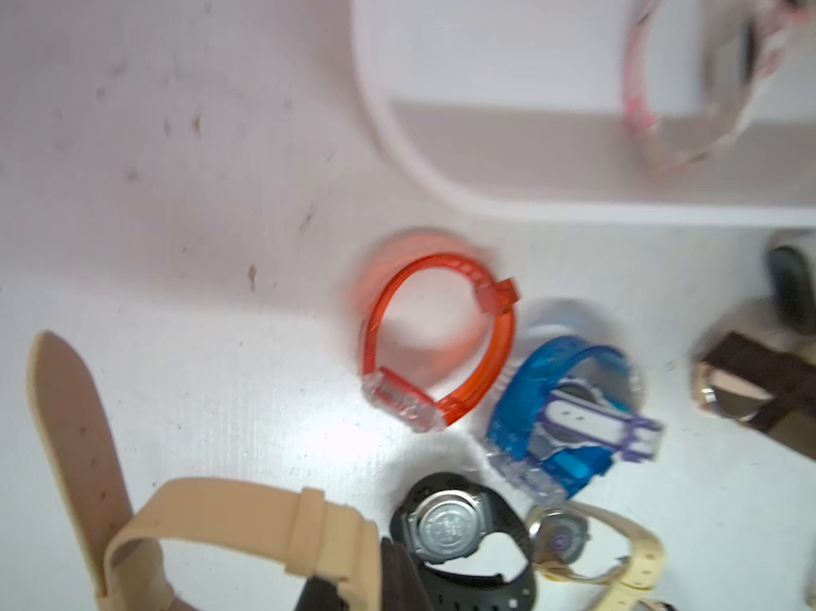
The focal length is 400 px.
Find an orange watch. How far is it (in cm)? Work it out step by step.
Location: (386, 389)
Opposite edges: (395, 415), (478, 262)
Size in the image = sqrt((478 - 395)^2 + (415 - 262)^2) = 174 px
Physical size ≈ 7.4 cm
Depth = focal length * physical size / size in the image = 400 * 7.4 / 174 = 17.0 cm
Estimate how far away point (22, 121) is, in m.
0.164
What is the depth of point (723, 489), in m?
0.226
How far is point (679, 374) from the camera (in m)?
0.209
